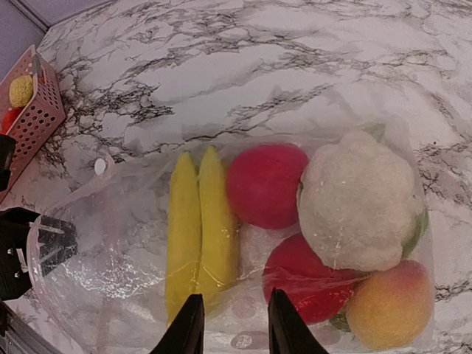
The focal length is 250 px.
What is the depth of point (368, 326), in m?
0.150
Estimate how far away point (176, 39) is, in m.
0.356
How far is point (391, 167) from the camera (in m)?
0.159
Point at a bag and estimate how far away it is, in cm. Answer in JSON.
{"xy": [352, 267], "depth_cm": 16.5}
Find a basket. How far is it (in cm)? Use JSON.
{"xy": [43, 114], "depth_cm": 33.0}
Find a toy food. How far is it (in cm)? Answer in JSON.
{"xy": [264, 173], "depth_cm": 19.7}
